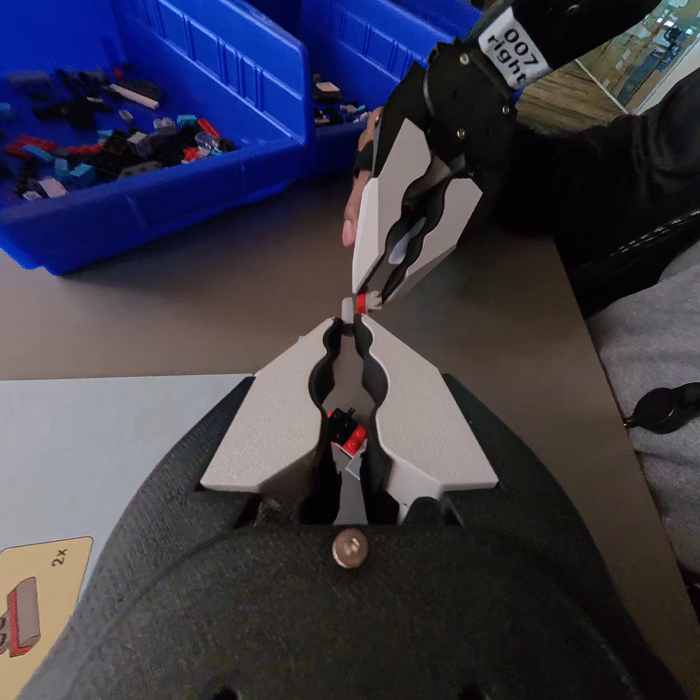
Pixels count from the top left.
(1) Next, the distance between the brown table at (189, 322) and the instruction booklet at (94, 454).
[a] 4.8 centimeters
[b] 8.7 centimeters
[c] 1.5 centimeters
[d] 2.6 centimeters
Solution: [b]
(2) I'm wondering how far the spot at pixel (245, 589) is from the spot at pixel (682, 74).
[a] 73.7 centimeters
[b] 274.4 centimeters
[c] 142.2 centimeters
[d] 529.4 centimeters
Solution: [d]
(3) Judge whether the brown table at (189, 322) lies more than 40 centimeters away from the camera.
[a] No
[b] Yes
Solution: [a]
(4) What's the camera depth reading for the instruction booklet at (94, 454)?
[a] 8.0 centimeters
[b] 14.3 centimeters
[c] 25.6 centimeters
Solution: [b]
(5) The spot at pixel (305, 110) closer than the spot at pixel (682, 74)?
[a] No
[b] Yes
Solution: [b]
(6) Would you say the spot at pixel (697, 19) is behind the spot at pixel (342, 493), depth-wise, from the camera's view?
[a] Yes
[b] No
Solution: [a]
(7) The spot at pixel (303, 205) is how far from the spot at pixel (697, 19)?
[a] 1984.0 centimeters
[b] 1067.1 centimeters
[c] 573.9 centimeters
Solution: [c]
